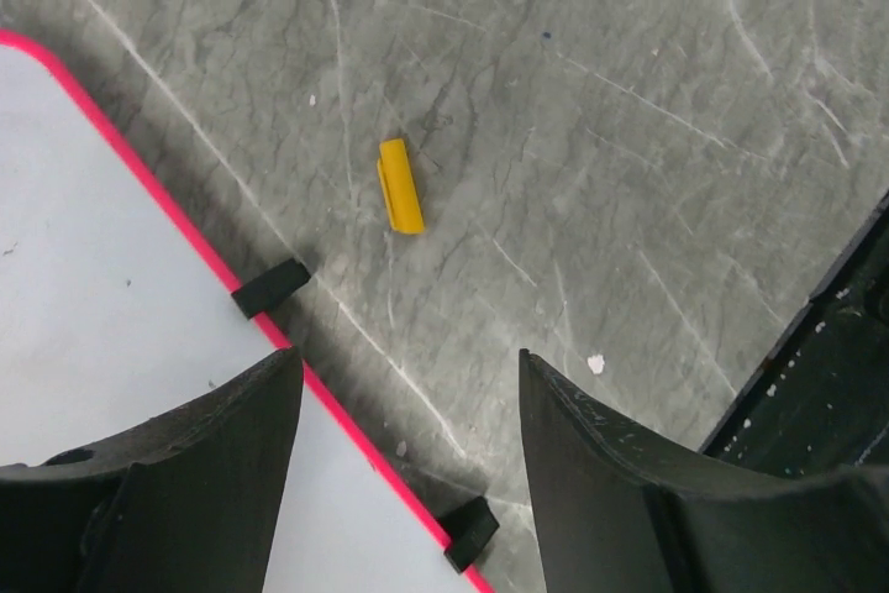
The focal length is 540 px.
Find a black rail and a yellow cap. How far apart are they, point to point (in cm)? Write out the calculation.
Black rail: at (859, 360), depth ≈ 26.2 cm
Yellow cap: at (399, 184), depth ≈ 23.4 cm
Offset across the image ≈ 24.1 cm
Depth offset = 26.2 − 23.4 = 2.8 cm
Straight-line distance = √(offset across the image² + depth offset²) = √(24.1² + 2.8²) = 24.3 cm
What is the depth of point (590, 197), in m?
0.246
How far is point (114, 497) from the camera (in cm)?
6.2
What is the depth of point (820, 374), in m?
0.264
